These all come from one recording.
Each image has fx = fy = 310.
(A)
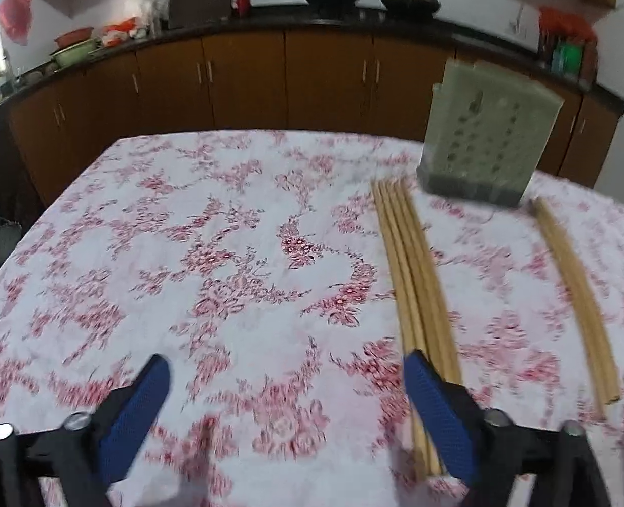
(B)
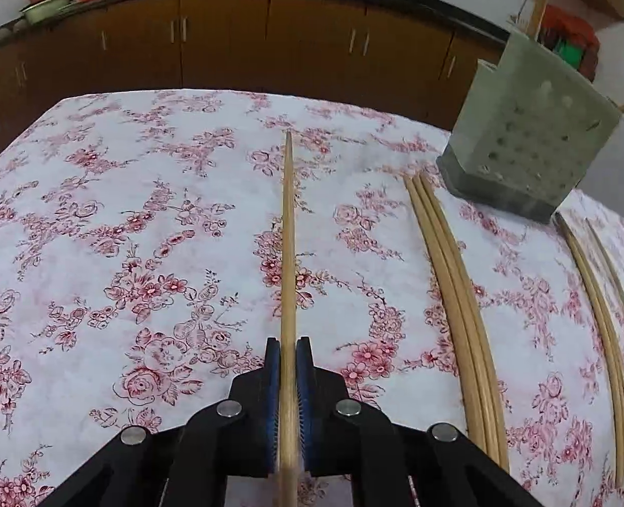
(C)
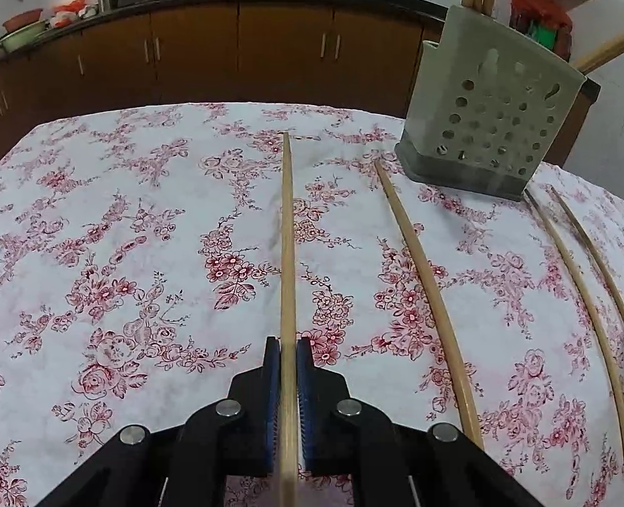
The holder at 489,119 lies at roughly 0.188 meters from the camera.
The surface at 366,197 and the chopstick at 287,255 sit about 0.080 meters from each other.
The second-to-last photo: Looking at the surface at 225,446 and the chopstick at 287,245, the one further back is the chopstick at 287,245.
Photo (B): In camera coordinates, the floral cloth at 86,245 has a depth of 0.142 meters.
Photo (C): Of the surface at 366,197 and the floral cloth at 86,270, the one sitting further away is the surface at 366,197.
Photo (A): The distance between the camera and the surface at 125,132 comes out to 1.418 meters.
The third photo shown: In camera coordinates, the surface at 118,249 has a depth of 0.151 meters.
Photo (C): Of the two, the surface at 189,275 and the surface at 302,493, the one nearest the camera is the surface at 302,493.
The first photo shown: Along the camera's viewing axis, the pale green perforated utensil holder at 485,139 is 0.254 meters out.
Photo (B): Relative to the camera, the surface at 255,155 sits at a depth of 0.215 meters.
